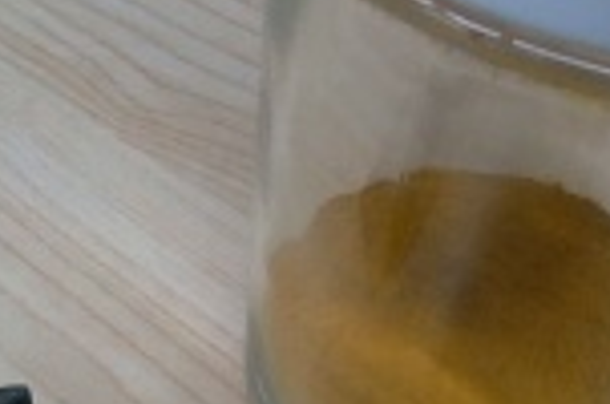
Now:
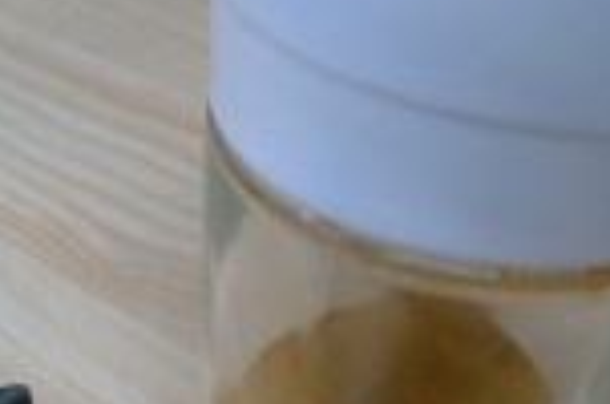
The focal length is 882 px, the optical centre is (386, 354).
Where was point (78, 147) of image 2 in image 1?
out of view
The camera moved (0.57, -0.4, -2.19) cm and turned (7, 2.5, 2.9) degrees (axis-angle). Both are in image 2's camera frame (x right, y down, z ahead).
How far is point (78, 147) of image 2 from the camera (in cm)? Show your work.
Same point in image 1: out of view, so can't triangulate
Depth ≈ 23.7 cm
